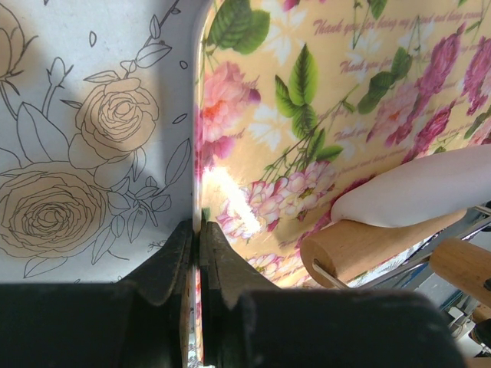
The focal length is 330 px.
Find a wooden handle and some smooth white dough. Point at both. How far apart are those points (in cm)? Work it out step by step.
Wooden handle: pixel (351, 245), depth ≈ 18.2 cm
Smooth white dough: pixel (451, 180), depth ≈ 18.1 cm
Gap across the image ≈ 6.6 cm
Depth gap = 18.2 − 18.1 = 0.1 cm
Distance = √(gap across the image² + depth gap²) = √(6.6² + 0.1²) = 6.6 cm
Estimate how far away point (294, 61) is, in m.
0.126
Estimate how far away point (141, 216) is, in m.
0.134
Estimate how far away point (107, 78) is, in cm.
9.8
